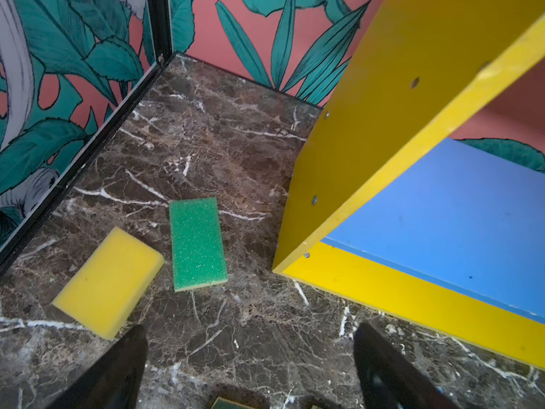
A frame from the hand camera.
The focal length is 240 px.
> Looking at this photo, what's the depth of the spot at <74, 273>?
It's about 28.2 cm away.
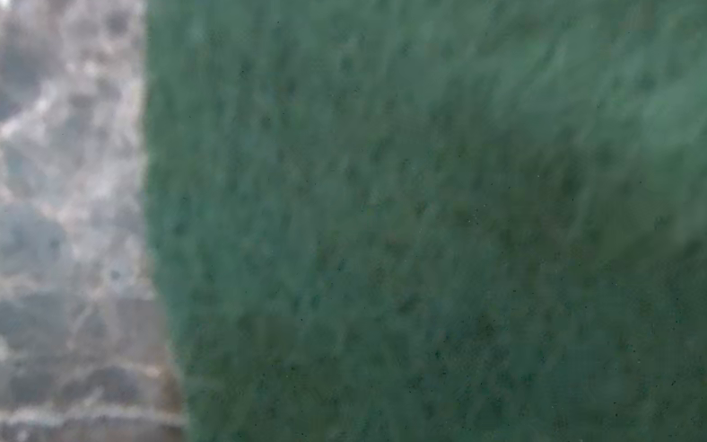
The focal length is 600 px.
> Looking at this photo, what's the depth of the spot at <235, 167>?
It's about 8.0 cm away.
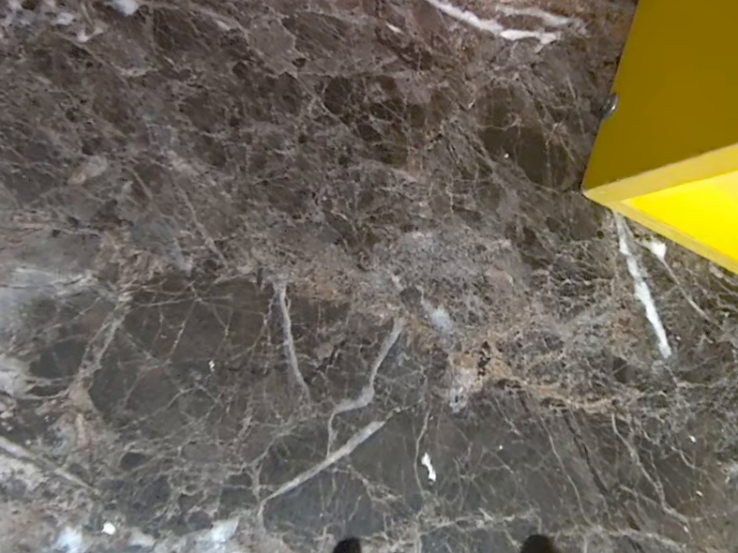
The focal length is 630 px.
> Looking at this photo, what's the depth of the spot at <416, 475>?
It's about 23.4 cm away.
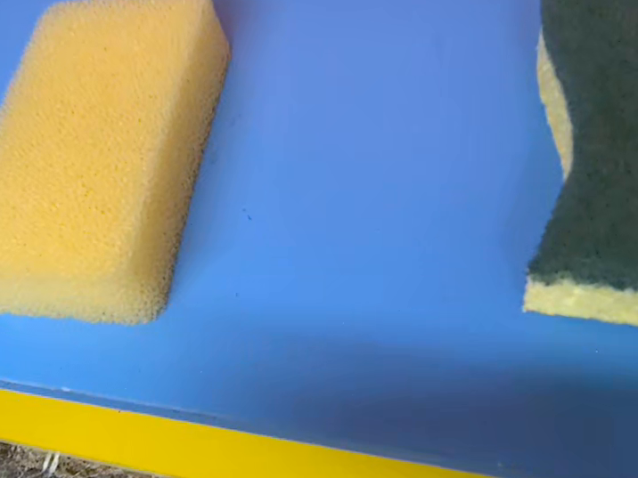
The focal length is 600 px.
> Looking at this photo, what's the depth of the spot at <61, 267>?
It's about 15.9 cm away.
